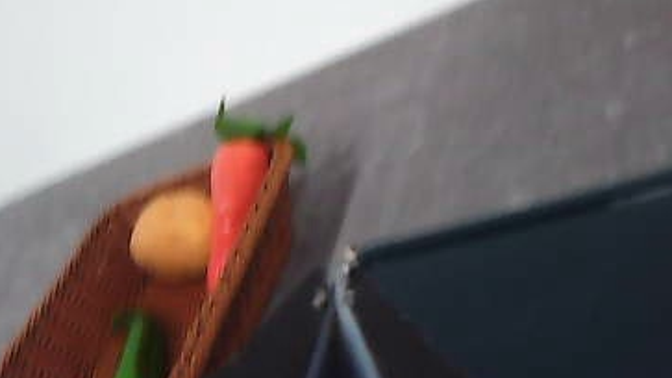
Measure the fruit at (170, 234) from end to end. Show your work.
True size ≈ 6.2 cm
Opposite edges: (170, 191), (170, 278)
Size in the image = 278 − 191 = 87 px
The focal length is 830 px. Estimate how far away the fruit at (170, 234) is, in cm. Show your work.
Distance from the camera = focal length × true size ÷ size in the image = 830 × 6.2 ÷ 87 = 59.1 cm
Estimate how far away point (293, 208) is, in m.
0.649
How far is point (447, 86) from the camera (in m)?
0.673
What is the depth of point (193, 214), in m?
0.581
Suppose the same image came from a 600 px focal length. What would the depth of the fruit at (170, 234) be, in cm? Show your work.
Distance from the camera = focal length × true size ÷ size in the image = 600 × 6.2 ÷ 87 = 42.8 cm
